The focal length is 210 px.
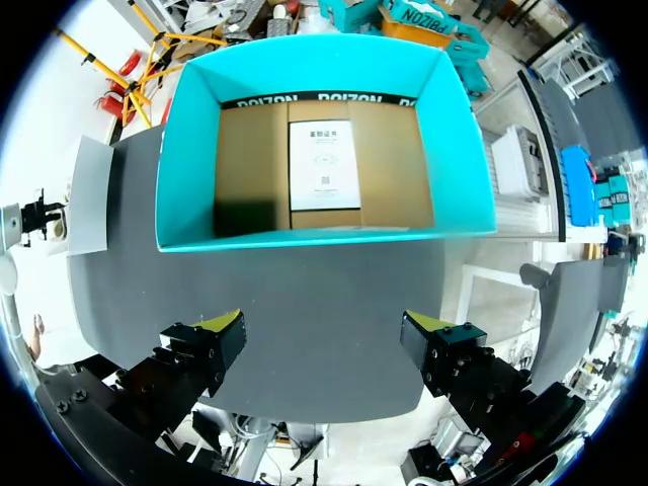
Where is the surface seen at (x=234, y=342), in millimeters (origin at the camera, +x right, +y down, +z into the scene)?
(-48, 54, 97)

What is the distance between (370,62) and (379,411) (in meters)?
0.671

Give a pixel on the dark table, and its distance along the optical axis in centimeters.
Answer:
[304, 294], 34.9 centimeters

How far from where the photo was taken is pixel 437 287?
352 mm

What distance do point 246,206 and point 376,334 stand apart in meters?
0.321

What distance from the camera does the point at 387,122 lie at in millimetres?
342

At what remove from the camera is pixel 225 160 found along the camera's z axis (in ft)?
1.127

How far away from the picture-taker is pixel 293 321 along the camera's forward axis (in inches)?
13.75

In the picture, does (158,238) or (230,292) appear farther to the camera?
(230,292)

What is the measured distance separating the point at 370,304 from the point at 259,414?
36.6 cm

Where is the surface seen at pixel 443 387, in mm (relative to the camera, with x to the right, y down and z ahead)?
(48, 59, 62)

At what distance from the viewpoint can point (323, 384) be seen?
13.86 inches

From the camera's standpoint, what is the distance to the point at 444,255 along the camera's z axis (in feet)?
1.154

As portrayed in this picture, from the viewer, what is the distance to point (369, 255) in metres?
0.349

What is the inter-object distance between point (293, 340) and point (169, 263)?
28.7 centimetres

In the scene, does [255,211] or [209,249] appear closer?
[209,249]

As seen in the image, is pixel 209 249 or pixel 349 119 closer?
pixel 209 249

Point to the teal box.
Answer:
[183,152]

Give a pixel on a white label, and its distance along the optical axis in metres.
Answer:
(325, 167), 0.346 metres

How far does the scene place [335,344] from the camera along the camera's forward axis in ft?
1.152
